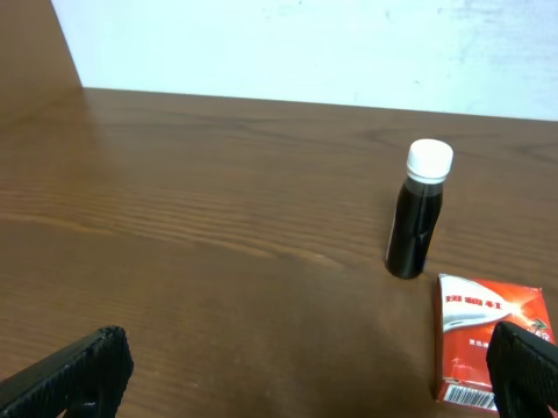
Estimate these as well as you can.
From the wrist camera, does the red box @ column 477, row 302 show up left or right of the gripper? right
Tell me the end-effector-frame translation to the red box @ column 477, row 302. 12.2 cm right / 9.8 cm down / 13.3 cm forward
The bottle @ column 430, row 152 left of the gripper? no
